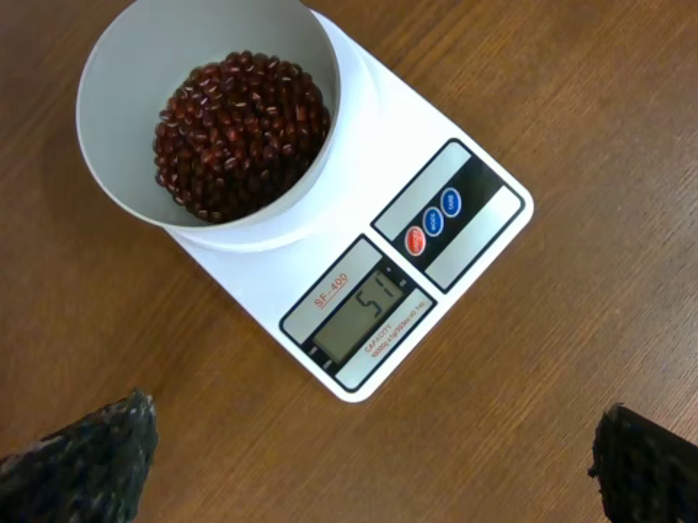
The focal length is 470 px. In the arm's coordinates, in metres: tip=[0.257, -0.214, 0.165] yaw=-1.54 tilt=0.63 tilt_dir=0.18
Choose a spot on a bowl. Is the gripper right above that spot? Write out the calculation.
Bowl: pixel (170, 35)
Where the gripper would land: (413, 374)
Error right in the image ~ -0.117 m
Error up in the image ~ 0.166 m
Image right, in the arm's axes = (cos(yaw), sin(yaw)) = (cos(-1.54), sin(-1.54)) = (0.031, -1.000)
Image up, in the arm's axes = (-sin(yaw), cos(yaw)) = (1.000, 0.031)
Move = error right * image right + error up * image up = -0.117 * (0.031, -1.000) + 0.166 * (1.000, 0.031) = (0.162, 0.122) m
Target = tip + move = (0.257, -0.214) + (0.162, 0.122) = (0.419, -0.092) m
Length of the move = sqrt(0.162**2 + 0.122**2) = 0.203 m
Lined up (within 0.02 m)? 0.203 >= 0.02, so no
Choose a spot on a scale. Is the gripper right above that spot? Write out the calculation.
Scale: pixel (413, 209)
Where the gripper would land: (413, 374)
Error right in the image ~ 0.001 m
Error up in the image ~ 0.089 m
Image right, in the arm's axes = (cos(yaw), sin(yaw)) = (cos(-1.54), sin(-1.54)) = (0.031, -1.000)
Image up, in the arm's axes = (-sin(yaw), cos(yaw)) = (1.000, 0.031)
Move = error right * image right + error up * image up = 0.001 * (0.031, -1.000) + 0.089 * (1.000, 0.031) = (0.089, 0.002) m
Target = tip + move = (0.257, -0.214) + (0.089, 0.002) = (0.346, -0.212) m
Length of the move = sqrt(0.089**2 + 0.002**2) = 0.089 m
Lined up (within 0.02 m)? 0.089 >= 0.02, so no
